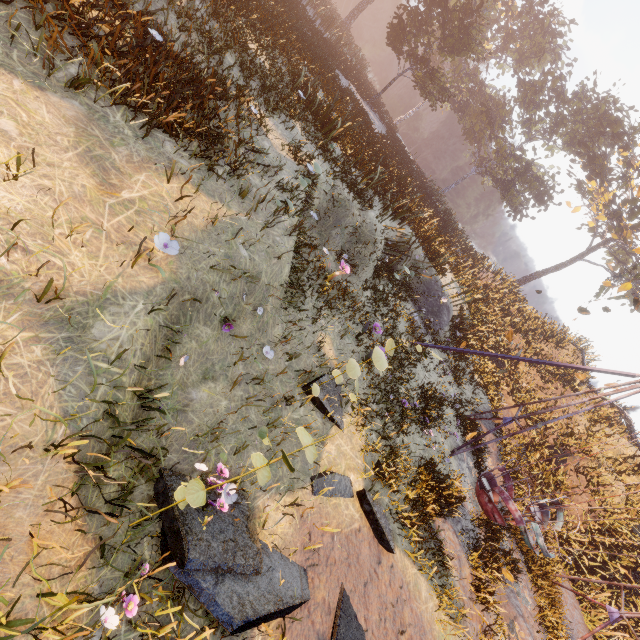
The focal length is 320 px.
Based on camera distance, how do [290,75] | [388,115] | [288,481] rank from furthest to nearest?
[388,115] → [290,75] → [288,481]

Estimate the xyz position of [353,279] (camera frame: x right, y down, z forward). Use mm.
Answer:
(1055, -1276, 10078)

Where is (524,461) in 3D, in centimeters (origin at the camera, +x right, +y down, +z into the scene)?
(984, 681, 1539)

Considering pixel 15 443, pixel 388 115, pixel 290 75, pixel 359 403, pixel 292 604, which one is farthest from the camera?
pixel 388 115

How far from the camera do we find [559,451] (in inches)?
624

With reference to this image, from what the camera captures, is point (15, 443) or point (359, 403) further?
point (359, 403)

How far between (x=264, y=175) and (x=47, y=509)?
18.1ft

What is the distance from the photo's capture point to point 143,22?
514 cm

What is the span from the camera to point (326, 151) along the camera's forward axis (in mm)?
10000

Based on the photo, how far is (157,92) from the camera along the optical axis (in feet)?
15.0

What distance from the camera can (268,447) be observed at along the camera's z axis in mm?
4719

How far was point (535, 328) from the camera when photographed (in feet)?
75.4

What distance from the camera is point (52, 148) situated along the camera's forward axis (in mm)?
3102

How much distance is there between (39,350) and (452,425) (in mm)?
11274

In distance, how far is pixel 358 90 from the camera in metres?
24.4

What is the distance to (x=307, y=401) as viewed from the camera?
5531 mm

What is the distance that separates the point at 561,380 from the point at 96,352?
24767mm

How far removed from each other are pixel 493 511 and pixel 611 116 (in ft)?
135

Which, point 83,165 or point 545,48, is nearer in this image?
point 83,165

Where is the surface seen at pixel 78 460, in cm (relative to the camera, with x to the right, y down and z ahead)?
(-182, 106, 241)

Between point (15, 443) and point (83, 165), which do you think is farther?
point (83, 165)

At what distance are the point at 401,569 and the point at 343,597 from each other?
1727 millimetres

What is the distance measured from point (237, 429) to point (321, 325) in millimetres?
3436
